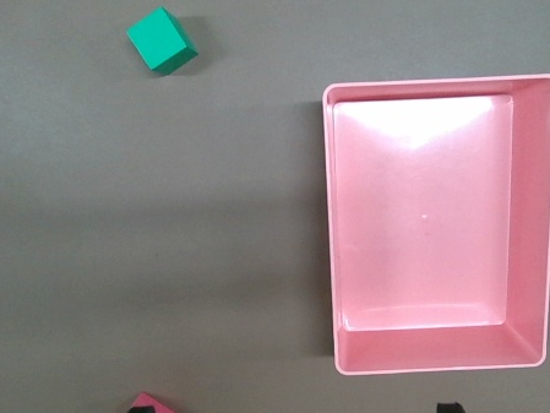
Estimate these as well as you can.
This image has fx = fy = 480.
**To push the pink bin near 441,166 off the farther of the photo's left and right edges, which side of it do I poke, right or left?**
right

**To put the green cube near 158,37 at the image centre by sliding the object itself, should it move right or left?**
right

